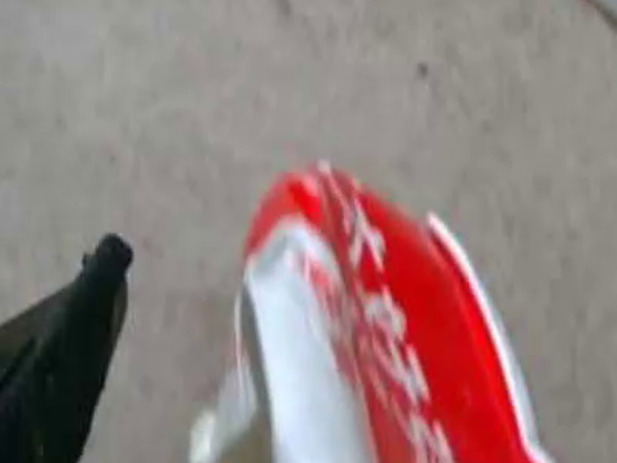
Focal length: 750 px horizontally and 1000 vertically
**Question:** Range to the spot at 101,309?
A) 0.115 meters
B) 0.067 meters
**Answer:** A)

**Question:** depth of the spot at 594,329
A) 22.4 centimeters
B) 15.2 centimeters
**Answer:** A)

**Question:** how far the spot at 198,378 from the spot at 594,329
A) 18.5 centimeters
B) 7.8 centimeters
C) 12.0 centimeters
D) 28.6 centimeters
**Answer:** C)

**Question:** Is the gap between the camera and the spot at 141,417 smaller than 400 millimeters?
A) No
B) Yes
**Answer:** B)

